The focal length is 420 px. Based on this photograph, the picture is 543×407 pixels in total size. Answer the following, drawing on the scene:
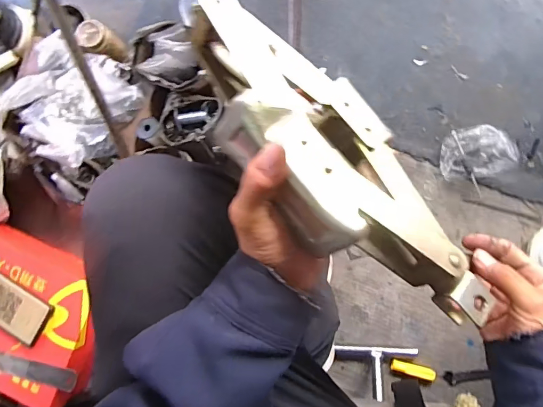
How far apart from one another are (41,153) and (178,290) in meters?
0.44

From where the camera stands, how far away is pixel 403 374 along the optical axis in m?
0.68

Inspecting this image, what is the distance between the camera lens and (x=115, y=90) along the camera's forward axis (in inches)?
25.44

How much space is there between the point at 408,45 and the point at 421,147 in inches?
6.98

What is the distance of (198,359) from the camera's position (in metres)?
0.29

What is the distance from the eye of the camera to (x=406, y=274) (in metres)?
0.33

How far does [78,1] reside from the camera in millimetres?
739

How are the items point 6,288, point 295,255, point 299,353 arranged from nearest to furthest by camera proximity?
point 295,255, point 299,353, point 6,288

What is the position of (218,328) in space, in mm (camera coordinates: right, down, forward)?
(-38, 89, 296)

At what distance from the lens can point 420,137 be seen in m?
0.71

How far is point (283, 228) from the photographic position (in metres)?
0.30

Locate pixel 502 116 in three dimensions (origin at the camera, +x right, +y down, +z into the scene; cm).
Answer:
(38.7, -14.5, 69.6)

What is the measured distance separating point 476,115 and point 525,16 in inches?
7.03

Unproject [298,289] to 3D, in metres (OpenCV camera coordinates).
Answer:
(0.020, 0.066, 0.319)

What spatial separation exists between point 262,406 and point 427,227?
0.594ft

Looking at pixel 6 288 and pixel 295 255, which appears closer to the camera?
pixel 295 255

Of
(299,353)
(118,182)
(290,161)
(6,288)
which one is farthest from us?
(6,288)

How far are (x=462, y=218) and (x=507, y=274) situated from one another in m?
0.38

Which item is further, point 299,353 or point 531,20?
point 531,20

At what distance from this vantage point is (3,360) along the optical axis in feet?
2.08

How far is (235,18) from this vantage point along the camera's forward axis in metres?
0.30

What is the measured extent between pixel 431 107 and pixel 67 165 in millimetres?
591

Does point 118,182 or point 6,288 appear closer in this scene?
point 118,182
